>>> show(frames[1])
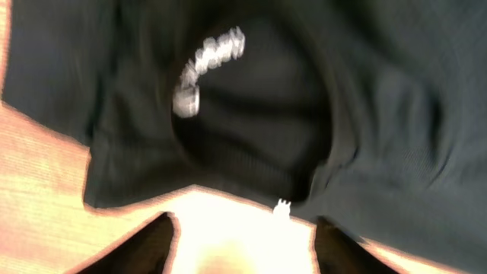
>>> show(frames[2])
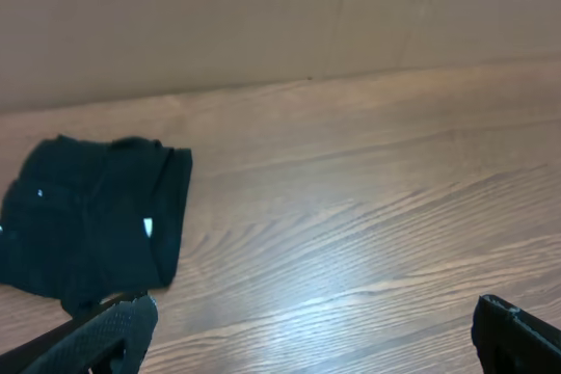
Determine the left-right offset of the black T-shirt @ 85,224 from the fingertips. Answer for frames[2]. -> 27.5 cm to the left
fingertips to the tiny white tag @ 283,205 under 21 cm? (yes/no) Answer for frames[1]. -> yes
